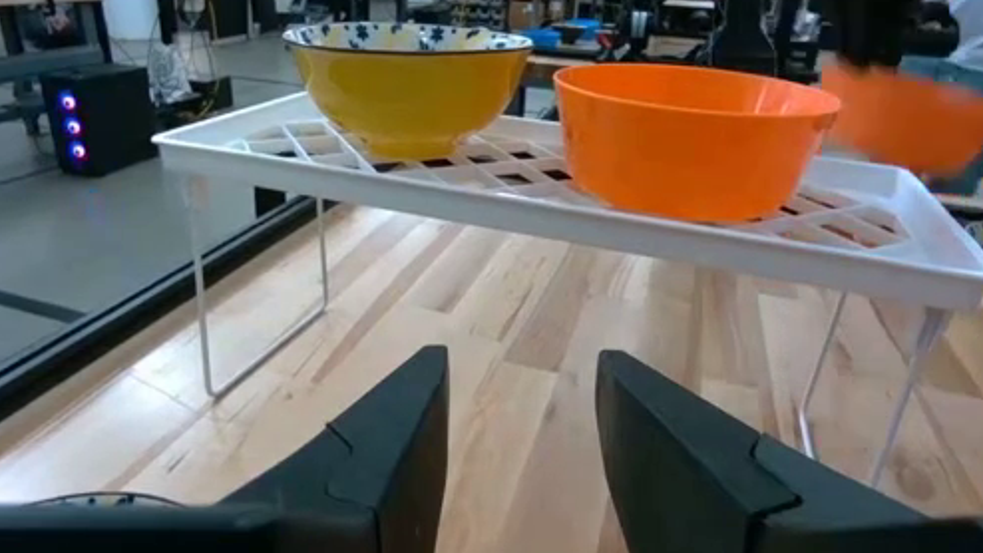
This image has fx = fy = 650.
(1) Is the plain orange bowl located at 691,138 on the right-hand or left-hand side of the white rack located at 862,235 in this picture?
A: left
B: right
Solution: A
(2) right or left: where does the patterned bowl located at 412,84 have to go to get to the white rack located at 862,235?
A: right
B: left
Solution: A
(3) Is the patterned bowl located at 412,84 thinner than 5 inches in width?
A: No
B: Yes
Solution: B
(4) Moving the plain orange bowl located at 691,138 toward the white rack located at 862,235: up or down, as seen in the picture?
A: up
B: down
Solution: B
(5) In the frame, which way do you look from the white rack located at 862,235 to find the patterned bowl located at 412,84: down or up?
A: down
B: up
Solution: B
